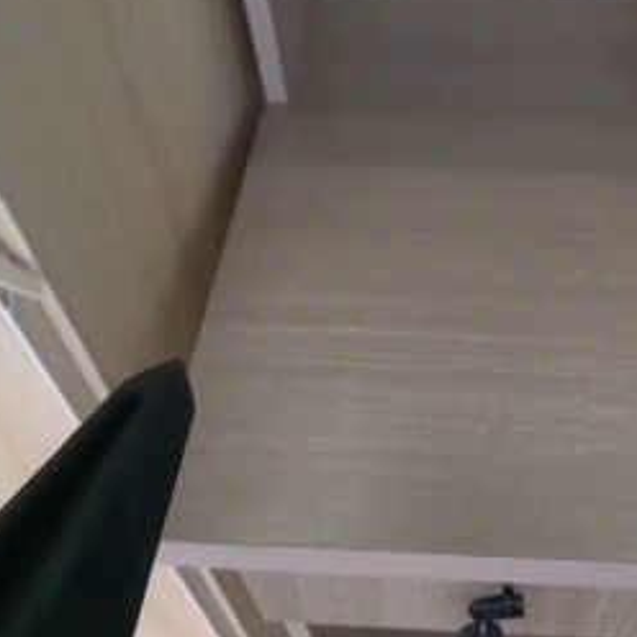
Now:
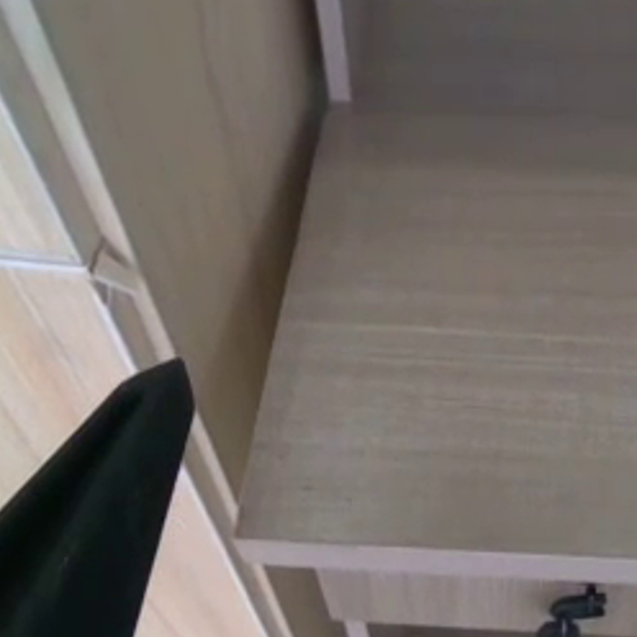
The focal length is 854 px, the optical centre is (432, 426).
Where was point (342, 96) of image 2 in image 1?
[278, 97]
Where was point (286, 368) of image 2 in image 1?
[208, 371]
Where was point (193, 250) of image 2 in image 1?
[110, 253]
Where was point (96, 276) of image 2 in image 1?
out of view
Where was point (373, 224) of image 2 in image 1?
[303, 226]
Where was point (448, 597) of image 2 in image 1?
[375, 598]
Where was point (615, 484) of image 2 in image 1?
[530, 484]
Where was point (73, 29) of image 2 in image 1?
out of view
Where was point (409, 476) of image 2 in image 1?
[324, 478]
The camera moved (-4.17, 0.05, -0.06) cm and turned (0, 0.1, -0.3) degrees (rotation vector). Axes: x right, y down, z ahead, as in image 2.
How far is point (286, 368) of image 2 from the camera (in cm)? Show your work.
Same point in image 1: (208, 371)
Lens distortion: small
Without the rotation = (208, 371) rotated by (0, -0.1, 0.3) degrees = (207, 370)
Shift in x = 207 - 286 = -79 px
Pixels from centre = 207 - 432 = -225 px
Depth = (focal length * move right - pixels from centre * move ahead) / shift = (854 * (-4.17) - (-225) * (-0.06)) / (-79) = (-3561.18 - 13.5) / (-79) = -3574.68 / (-79) = 45.2 cm
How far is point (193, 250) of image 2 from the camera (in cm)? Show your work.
Same point in image 1: (110, 253)
Lens distortion: small
Without the rotation = (110, 253) rotated by (0, -0.1, 0.3) degrees = (109, 251)
Shift in x = 109 - 193 = -84 px
Pixels from centre = 109 - 432 = -323 px
Depth = (focal length * move right - pixels from centre * move ahead) / shift = (854 * (-4.17) - (-323) * (-0.06)) / (-84) = (-3561.18 - 19.38) / (-84) = -3580.56 / (-84) = 42.6 cm
